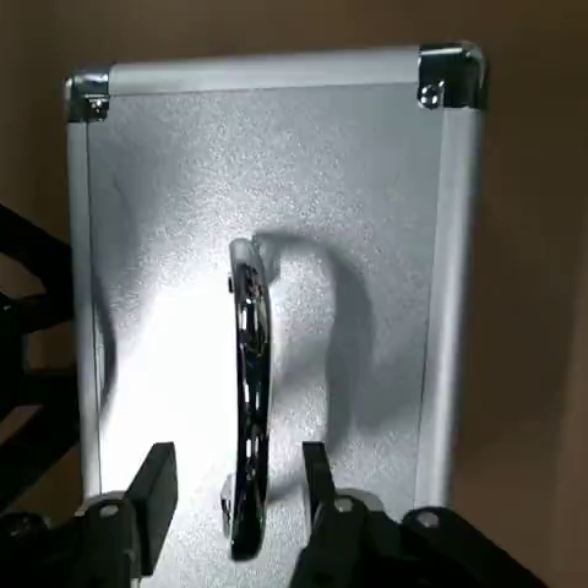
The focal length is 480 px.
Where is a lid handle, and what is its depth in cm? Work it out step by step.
Pixel: (248, 331)
Edge pixels: (242, 560), (253, 242)
Apparent size = √((253 − 242)² + (560 − 242)²) = 318 px
Physical size ≈ 10.2 cm
Depth = focal length × physical size / apparent size = 480 × 10.2 / 318 = 15.4 cm
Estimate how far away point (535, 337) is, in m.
0.301
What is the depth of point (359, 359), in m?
0.174
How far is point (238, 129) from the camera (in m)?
0.169
